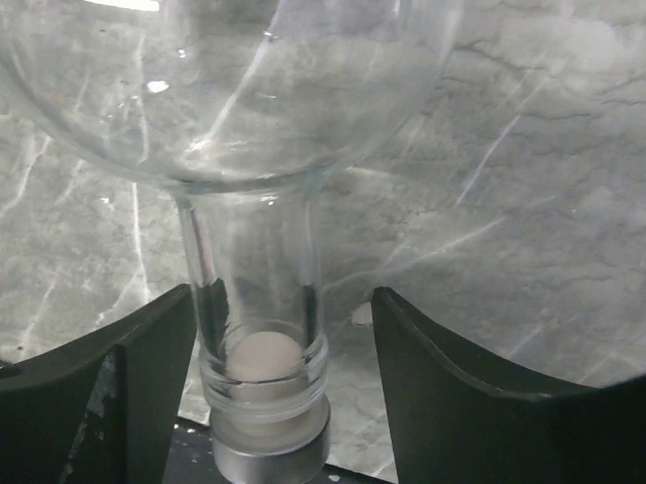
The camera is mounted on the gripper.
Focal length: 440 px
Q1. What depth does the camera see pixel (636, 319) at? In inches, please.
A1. 5.7 in

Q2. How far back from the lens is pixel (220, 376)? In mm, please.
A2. 123 mm

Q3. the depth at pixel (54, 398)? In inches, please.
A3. 2.5 in

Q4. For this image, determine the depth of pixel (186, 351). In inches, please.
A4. 5.3 in

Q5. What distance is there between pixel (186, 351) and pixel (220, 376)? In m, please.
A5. 0.019 m

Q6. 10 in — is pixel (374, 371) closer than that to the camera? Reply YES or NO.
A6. YES

